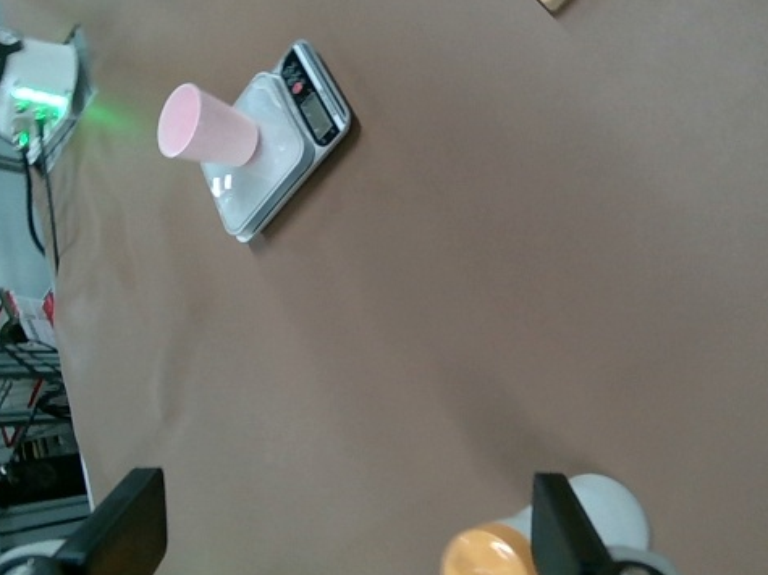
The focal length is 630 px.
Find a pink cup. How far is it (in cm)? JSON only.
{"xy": [199, 126], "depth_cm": 61.5}
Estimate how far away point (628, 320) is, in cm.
44.4
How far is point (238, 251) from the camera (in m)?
0.744
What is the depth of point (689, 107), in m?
0.437
